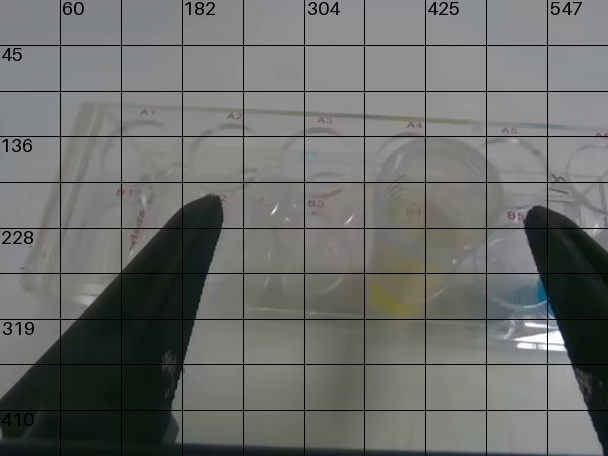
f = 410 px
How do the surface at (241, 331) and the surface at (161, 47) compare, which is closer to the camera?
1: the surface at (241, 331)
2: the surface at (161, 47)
1
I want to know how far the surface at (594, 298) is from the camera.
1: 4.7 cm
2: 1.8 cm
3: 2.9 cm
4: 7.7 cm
4
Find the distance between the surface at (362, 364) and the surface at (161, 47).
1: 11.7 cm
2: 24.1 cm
2
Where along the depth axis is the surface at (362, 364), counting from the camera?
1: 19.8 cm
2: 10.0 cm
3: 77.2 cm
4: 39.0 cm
1
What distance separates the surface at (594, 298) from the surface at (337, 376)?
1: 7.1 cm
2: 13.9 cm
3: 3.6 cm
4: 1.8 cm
2
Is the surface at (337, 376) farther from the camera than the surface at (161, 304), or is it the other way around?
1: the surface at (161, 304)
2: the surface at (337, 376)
2
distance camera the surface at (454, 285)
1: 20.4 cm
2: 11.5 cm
1
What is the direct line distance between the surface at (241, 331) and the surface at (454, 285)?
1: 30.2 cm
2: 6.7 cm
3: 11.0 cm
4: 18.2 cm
3
